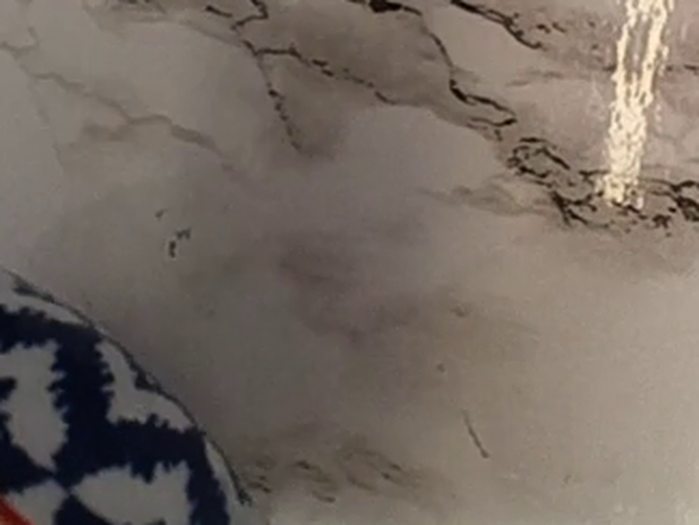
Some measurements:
What is the distance between the camera and the spot at (x=424, y=41)?
About 10.5 cm.

What depth does the camera see the spot at (x=461, y=209) at?
10.8 cm from the camera.

If I drew a straight line from the spot at (x=263, y=358) to the spot at (x=657, y=63), how long would it be?
Roughly 7.7 cm in a straight line.

Guess how far the spot at (x=534, y=166) is from the lens.
That's 10.5 cm.

Distance of the spot at (x=263, y=358) from the lens?
Depth: 11.8 cm.

the spot at (x=263, y=74) further than 8 cm from cam
Reply YES or NO.
YES

Need depth of the spot at (x=657, y=63) from the camera.
It's roughly 9.9 cm from the lens.

